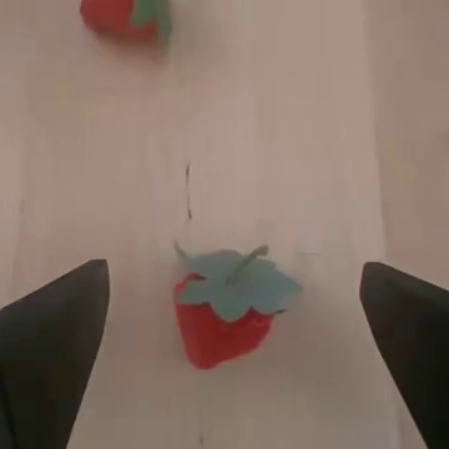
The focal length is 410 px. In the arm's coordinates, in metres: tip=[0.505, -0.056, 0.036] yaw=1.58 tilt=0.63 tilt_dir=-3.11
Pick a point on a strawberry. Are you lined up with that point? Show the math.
Strawberry: pixel (230, 293)
Going straight down, the gripper lands at: (228, 301)
Gap right in the image ~ 0.000 m
Gap up in the image ~ 0.003 m
Image right, in the arm's axes = (cos(yaw), sin(yaw)) = (cos(1.58), sin(1.58)) = (-0.009, 1.000)
Image up, in the arm's axes = (-sin(yaw), cos(yaw)) = (-1.000, -0.009)
Move = gap right * image right + gap up * image up = 0.000 * (-0.009, 1.000) + 0.003 * (-1.000, -0.009) = (-0.003, 0.000) m
Goal = tip + move = (0.505, -0.056) + (-0.003, 0.000) = (0.502, -0.056) m
Distance to move = sqrt((-0.003)**2 + 0.000**2) = 0.003 m
Lined up (within 0.02 m)? 0.003 < 0.02, so yes
